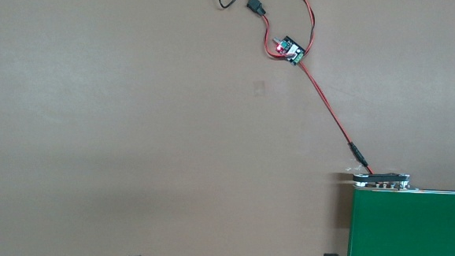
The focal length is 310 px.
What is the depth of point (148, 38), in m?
0.575
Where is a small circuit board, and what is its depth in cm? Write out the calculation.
Location: (287, 46)
Opposite edges: (276, 38), (301, 59)
Size in pixels = sqrt((301 - 276)^2 + (59 - 38)^2) = 33 px
Physical size: about 6.4 cm
Distance from the camera = focal length * physical size / size in pixels = 310 * 6.4 / 33 = 60.1 cm
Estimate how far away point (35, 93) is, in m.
0.571
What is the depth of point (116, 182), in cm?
59.8
